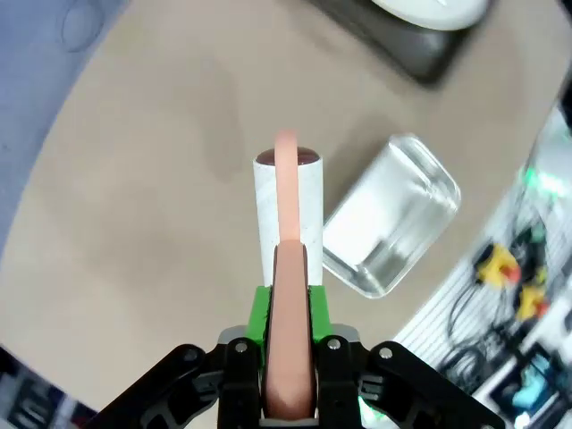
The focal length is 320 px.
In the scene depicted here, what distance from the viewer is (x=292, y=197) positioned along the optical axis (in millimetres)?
167

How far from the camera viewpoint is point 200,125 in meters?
0.36

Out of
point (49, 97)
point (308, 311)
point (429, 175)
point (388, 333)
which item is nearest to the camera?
point (308, 311)

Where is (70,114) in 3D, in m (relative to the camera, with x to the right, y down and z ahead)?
(-0.272, -0.132, 0.332)

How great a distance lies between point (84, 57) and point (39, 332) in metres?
1.14

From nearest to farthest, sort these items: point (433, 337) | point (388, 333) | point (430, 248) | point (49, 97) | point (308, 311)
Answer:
point (308, 311) < point (430, 248) < point (388, 333) < point (433, 337) < point (49, 97)

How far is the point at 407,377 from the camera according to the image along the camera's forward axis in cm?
8.6

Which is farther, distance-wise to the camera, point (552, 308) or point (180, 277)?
point (552, 308)

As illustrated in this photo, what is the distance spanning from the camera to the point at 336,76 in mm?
367

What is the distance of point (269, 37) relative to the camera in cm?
34.3

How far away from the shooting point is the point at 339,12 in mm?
339

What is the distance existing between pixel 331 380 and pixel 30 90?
159.2 centimetres

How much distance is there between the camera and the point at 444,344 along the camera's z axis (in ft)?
2.36

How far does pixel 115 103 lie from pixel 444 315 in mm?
779

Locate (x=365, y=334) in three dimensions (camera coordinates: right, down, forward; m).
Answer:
(0.128, 0.184, 0.485)

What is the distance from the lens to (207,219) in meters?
0.40

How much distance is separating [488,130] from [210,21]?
418mm

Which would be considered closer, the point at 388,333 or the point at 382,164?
the point at 382,164

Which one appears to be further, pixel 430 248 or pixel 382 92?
pixel 430 248

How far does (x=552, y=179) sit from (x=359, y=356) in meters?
0.77

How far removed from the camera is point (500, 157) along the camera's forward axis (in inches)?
16.93

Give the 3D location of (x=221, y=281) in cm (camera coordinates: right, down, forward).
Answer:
(-8.6, 8.4, 42.5)

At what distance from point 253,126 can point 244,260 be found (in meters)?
0.17
